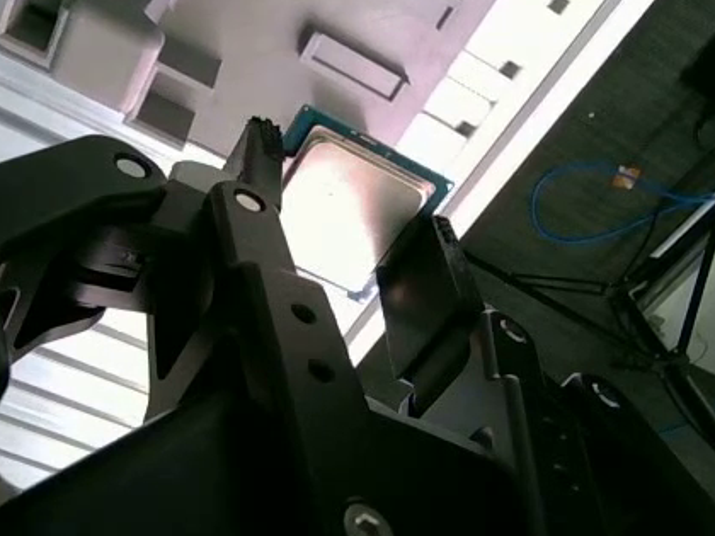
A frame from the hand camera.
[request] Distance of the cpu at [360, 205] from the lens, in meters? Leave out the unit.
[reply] 0.146
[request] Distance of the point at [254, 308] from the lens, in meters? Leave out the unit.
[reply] 0.086
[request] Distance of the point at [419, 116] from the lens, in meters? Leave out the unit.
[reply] 0.382
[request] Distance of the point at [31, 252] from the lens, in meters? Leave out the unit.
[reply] 0.085
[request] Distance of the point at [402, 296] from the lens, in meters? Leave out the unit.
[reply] 0.148
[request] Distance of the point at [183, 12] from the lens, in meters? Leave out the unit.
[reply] 0.329
